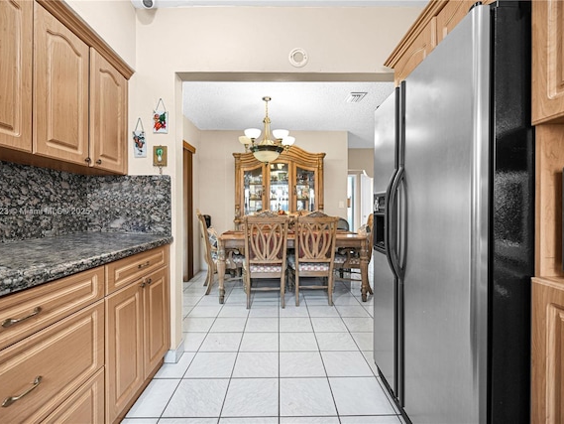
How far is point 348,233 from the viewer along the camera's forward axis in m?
3.85

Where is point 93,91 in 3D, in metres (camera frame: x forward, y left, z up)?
(1.69, 1.09, 0.70)

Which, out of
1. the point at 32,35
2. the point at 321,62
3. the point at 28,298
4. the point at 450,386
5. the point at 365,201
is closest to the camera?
the point at 28,298

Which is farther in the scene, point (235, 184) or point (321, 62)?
point (235, 184)

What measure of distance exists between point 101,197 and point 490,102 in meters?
2.26

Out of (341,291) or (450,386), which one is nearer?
(450,386)

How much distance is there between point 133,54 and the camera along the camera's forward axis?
203 cm

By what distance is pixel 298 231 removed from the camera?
10.7 ft

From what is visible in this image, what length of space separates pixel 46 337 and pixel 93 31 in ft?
5.21

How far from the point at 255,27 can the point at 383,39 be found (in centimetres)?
90

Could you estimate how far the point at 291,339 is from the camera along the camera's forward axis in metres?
2.41

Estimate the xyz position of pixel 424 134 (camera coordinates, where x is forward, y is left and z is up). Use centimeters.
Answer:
(118, -58, 31)

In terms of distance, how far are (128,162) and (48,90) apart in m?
0.71

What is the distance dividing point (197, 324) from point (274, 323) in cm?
71

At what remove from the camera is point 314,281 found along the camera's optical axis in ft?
14.0

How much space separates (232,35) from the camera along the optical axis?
204 cm

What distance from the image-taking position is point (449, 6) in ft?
4.13

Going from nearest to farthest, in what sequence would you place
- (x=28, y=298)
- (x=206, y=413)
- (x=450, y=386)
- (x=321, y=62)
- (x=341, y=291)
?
(x=28, y=298) < (x=450, y=386) < (x=206, y=413) < (x=321, y=62) < (x=341, y=291)

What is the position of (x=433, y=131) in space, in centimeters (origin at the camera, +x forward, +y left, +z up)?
(112, -58, 31)

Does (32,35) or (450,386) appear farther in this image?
(32,35)

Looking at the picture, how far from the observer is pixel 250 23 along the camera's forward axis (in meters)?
2.04

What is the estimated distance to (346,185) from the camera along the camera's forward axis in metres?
5.30

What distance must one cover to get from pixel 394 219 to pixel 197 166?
4.10m
